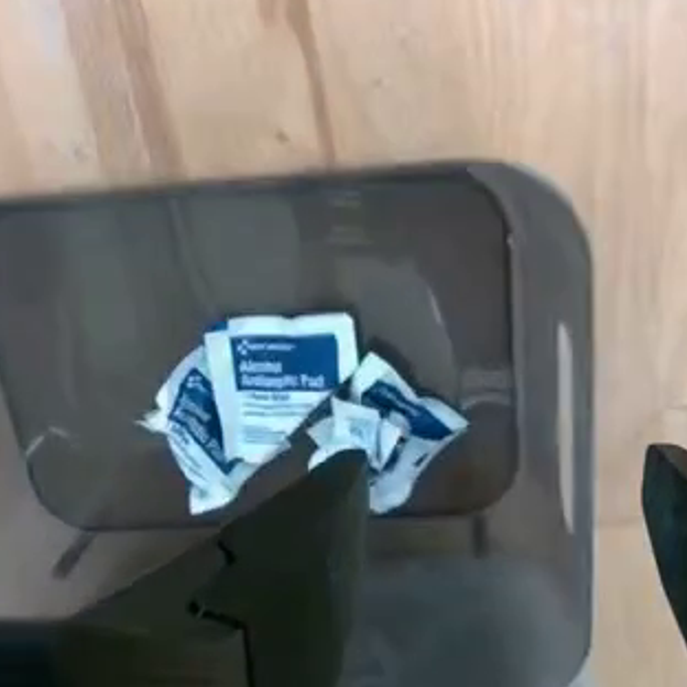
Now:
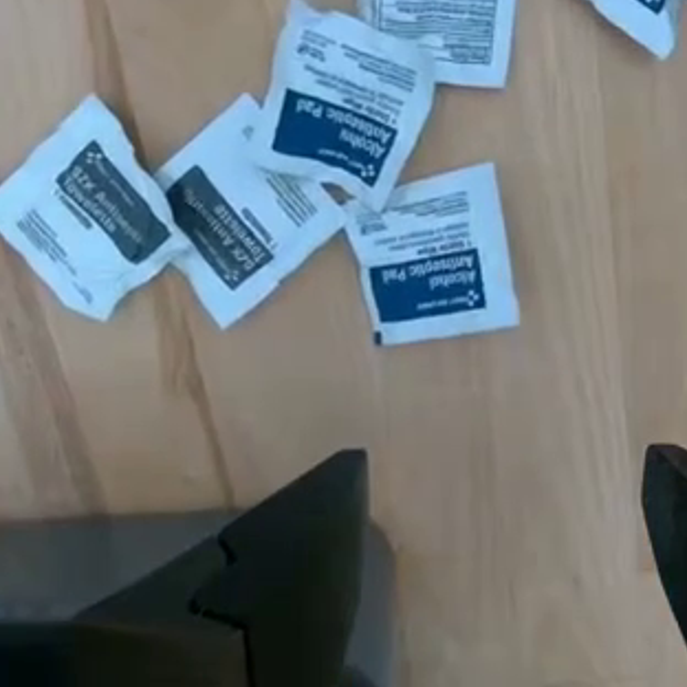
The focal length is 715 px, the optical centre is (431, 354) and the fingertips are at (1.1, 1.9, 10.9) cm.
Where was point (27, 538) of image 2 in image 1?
[91, 227]
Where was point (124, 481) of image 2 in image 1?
[207, 139]
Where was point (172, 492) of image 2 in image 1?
[264, 152]
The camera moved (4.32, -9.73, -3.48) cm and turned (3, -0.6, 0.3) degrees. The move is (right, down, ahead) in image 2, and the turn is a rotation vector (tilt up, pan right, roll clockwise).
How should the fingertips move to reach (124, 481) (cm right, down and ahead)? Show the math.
In image 1: (207, 139)
Lens distortion: small
Corrected for the turn = (207, 139) rotated by (-3, 0.6, -0.3) degrees = (217, 181)
Parallax in y = 181 - 481 = -300 px
Pixels from centre = 181 - 354 = -173 px
Depth = (focal length * move down - pixels from centre * move ahead) / parallax = (715 * (-9.73) - (-173) * (-3.48)) / (-300) = (-6956.95 - 602.04) / (-300) = -7558.99 / (-300) = 25.2 cm
Right of the camera = (x - centre x) * depth / focal length = (124 - 431) * 25.2 / 715 = -10.8 cm
Down from the camera = (y - centre y) * depth / focal length = (481 - 354) * 25.2 / 715 = 4.5 cm
From the fingertips = (right, down, depth) - fingertips = (-10.8, 4.5, 25.2) - (1.1, 1.9, 10.9) = (-11.9, 2.6, 14.3) cm
Between the fingers? no
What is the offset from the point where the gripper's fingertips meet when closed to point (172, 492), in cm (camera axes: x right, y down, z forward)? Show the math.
In image 1: (264, 152)
Lens distortion: small
Corrected for the turn = (264, 152) rotated by (-3, 0.6, -0.3) degrees = (273, 193)
Parallax in y = 193 - 492 = -299 px
Pixels from centre = 193 - 354 = -161 px
Depth = (focal length * move down - pixels from centre * move ahead) / parallax = (715 * (-9.73) - (-161) * (-3.48)) / (-299) = (-6956.95 - 560.28) / (-299) = -7517.23 / (-299) = 25.1 cm
Right of the camera = (x - centre x) * depth / focal length = (172 - 431) * 25.1 / 715 = -9.1 cm
Down from the camera = (y - centre y) * depth / focal length = (492 - 354) * 25.1 / 715 = 4.8 cm
From the fingertips = (right, down, depth) - fingertips = (-9.1, 4.8, 25.1) - (1.1, 1.9, 10.9) = (-10.2, 2.9, 14.2) cm
Between the fingers? no
